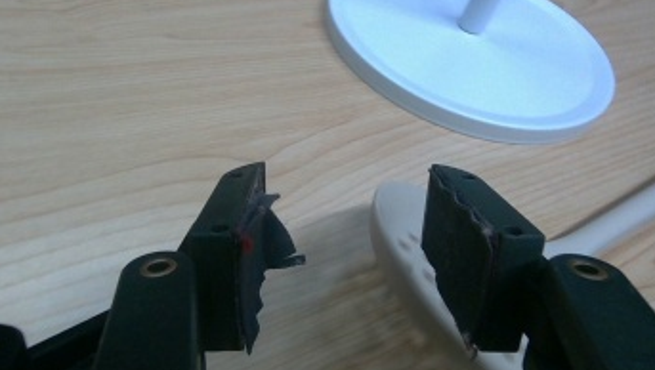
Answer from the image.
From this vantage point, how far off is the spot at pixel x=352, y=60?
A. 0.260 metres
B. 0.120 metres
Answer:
A
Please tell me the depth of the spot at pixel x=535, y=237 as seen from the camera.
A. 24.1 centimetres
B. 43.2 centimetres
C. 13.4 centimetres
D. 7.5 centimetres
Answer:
D
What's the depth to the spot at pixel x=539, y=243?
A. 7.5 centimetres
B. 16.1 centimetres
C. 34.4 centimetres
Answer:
A
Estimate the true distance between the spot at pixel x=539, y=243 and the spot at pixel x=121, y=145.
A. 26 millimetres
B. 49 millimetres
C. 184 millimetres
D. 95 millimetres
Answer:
C
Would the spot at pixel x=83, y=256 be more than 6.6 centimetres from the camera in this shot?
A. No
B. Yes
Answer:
B
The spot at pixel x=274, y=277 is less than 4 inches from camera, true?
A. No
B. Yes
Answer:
A
